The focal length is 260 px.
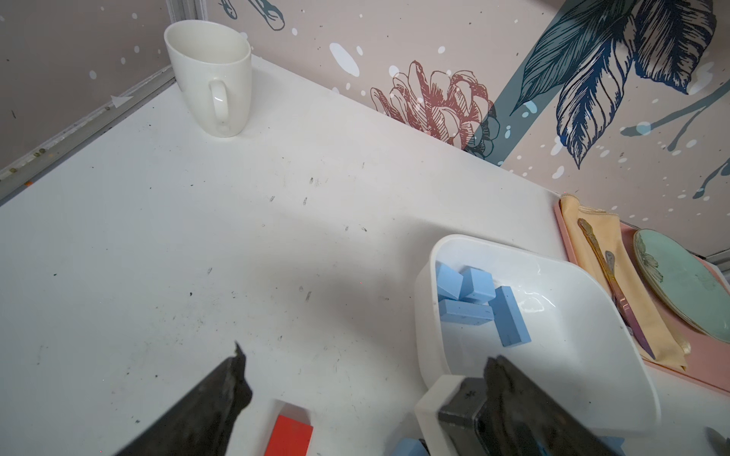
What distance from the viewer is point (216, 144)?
1.101 feet

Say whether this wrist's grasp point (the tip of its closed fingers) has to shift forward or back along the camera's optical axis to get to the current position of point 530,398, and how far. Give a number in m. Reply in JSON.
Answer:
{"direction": "back", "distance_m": 0.024}

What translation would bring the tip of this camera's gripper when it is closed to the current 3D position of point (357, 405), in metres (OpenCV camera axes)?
(-0.005, 0.104, 0.136)

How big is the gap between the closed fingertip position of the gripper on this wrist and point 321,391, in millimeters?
165

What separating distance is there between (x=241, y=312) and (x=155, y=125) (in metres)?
0.26

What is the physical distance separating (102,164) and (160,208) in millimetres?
81

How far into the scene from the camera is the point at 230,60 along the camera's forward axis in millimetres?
314

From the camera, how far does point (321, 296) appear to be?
273mm

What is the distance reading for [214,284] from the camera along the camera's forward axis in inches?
9.74

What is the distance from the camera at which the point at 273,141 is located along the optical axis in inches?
14.50

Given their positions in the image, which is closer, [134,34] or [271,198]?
[271,198]

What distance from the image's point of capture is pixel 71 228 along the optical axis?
0.24 m

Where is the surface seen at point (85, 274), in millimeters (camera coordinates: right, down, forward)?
(-240, 42, 221)

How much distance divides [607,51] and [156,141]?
64.4 cm

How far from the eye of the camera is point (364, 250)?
318mm

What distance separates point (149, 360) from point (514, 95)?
59.3 centimetres

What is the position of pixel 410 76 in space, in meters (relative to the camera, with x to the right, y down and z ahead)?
(0.086, -0.247, 0.462)

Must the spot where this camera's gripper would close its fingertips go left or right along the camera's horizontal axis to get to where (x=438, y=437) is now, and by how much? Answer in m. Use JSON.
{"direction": "right", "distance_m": 0.035}

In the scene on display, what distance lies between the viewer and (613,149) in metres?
0.48

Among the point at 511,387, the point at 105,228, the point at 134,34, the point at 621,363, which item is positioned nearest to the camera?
the point at 511,387

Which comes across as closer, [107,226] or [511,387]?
[511,387]

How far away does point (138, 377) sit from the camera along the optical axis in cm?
19.7

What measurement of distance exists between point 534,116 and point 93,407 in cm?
65.8

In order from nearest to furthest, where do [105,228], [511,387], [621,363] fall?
[511,387] → [105,228] → [621,363]

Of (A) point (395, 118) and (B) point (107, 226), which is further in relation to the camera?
(A) point (395, 118)

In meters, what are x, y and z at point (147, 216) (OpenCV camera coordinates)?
(-0.221, -0.006, 0.262)

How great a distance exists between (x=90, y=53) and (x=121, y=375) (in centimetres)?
38.4
